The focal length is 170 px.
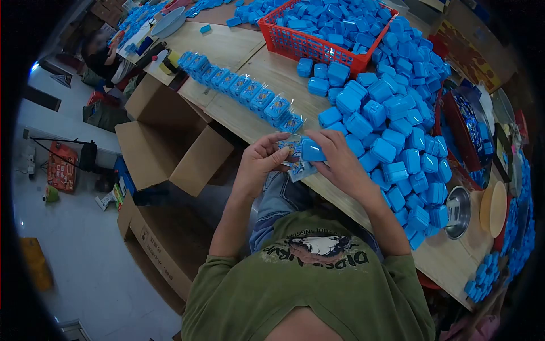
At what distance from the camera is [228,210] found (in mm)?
313

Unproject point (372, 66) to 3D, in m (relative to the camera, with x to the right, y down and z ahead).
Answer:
(0.302, -0.352, 0.423)

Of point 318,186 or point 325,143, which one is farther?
point 318,186

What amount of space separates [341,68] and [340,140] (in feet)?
0.855

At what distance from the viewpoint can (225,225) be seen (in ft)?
1.063

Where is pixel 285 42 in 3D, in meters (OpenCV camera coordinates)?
(0.020, -0.429, 0.443)

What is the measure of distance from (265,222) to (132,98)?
1190mm

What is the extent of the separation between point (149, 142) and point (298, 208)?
91.0 centimetres

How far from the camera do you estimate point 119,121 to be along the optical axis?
1.476 meters

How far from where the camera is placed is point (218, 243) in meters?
0.339

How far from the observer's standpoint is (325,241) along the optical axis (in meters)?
0.315

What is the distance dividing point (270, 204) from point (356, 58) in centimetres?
48.5

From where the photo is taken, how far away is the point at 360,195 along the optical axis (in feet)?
0.907

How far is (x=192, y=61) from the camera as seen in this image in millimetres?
403

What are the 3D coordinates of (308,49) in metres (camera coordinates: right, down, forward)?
(0.089, -0.381, 0.421)

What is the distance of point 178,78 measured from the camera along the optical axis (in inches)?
22.59

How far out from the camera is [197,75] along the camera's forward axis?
44.2 centimetres

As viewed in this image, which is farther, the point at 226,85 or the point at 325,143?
the point at 226,85

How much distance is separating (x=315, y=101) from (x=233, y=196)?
35.3cm

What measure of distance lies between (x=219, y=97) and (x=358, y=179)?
498mm

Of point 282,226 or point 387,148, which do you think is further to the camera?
point 282,226
